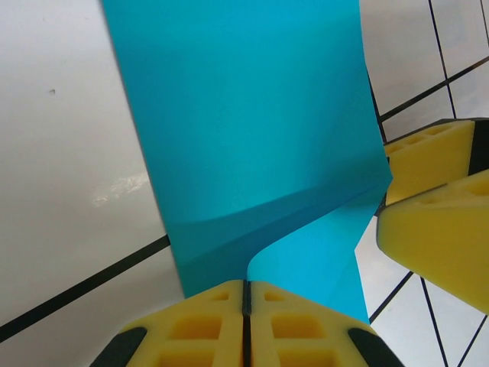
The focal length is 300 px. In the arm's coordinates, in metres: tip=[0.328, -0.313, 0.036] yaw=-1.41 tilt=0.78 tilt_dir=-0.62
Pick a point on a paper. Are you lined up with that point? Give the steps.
Paper: at (252, 130)
Where the gripper would land if lowered vertically: (209, 279)
Offset right in the image ≈ 0.019 m
Offset up in the image ≈ 0.059 m
Image right, in the arm's axes = (cos(yaw), sin(yaw)) = (cos(-1.41), sin(-1.41)) = (0.160, -0.987)
Image up, in the arm's axes = (-sin(yaw), cos(yaw)) = (0.987, 0.160)
Move = offset right × image right + offset up × image up = 0.019 × (0.160, -0.987) + 0.059 × (0.987, 0.160) = (0.061, -0.009) m
Target = tip + move = (0.328, -0.313) + (0.061, -0.009) = (0.389, -0.322) m
Length of the move = √(0.061² + (-0.009)²) = 0.062 m
Lined up (within 0.02 m)? 0.062 ≥ 0.02, so no
